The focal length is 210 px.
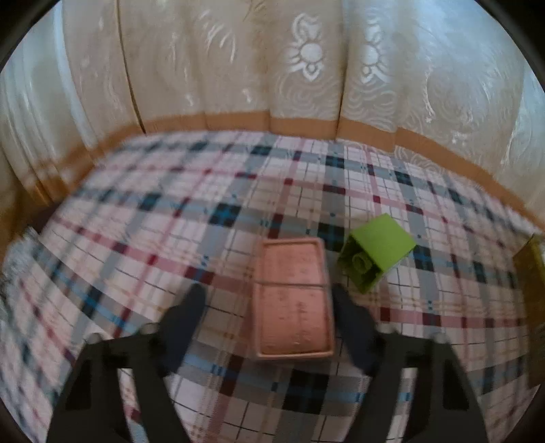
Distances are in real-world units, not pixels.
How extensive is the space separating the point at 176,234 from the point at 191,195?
46 mm

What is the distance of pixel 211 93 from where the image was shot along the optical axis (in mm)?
231

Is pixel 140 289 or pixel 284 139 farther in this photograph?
pixel 284 139

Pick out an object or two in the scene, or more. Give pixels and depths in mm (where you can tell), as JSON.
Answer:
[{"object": "green block", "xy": [376, 257]}, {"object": "plaid cloth", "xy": [136, 218], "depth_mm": 168}, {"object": "pink box", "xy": [292, 300], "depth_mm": 88}]

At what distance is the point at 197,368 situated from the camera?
3.85 inches

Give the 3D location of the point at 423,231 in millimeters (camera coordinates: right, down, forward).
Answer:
(150, -2, 158)

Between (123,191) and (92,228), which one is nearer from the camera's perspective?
(92,228)

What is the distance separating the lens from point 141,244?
15.0 cm

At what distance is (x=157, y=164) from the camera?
22.2 cm

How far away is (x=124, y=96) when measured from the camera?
0.230 meters

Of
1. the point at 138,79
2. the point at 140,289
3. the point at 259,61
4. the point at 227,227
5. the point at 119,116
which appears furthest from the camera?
the point at 119,116

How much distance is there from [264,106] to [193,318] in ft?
0.819

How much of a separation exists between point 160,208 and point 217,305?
109 mm

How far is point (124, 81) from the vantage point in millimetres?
205

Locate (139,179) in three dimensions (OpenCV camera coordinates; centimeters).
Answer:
(-14.8, -6.2, 20.5)

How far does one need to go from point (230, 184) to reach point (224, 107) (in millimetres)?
139

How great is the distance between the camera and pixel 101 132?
0.928 ft

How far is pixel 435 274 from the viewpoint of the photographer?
131mm
